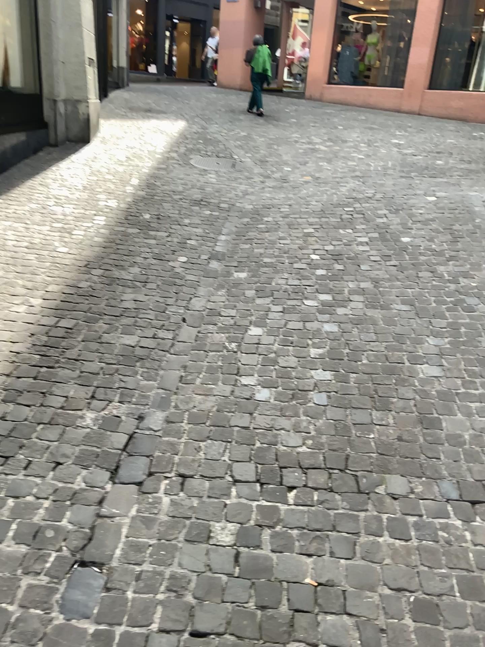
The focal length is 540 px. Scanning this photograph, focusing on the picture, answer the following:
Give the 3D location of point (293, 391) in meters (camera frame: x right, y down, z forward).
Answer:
(0.25, 0.37, 2.62)

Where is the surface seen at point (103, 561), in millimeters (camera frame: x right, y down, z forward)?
(-446, 791, 1738)

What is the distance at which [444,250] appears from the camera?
14.0ft

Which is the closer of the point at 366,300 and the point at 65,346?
the point at 65,346

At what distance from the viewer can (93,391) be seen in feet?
8.39

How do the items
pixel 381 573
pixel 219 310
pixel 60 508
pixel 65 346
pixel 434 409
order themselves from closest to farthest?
pixel 381 573 → pixel 60 508 → pixel 434 409 → pixel 65 346 → pixel 219 310

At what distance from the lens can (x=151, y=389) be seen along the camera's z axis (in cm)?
261

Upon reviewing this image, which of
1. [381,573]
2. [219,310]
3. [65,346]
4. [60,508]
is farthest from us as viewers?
[219,310]

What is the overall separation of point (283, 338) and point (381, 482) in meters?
1.16

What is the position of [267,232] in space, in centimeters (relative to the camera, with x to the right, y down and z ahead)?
(23, -73, 470)

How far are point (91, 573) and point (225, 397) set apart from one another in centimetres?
106

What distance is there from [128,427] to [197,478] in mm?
436

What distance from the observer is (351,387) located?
8.71ft

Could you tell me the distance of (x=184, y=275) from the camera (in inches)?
152

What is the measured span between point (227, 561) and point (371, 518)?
54cm

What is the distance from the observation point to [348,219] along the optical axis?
4984mm

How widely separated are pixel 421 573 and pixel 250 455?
78cm

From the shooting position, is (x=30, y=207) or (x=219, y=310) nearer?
(x=219, y=310)

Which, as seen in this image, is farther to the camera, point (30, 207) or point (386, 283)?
point (30, 207)

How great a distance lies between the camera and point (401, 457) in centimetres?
220

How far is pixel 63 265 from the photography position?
3859 millimetres

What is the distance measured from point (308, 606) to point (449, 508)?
2.25 feet

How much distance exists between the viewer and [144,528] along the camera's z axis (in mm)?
1865
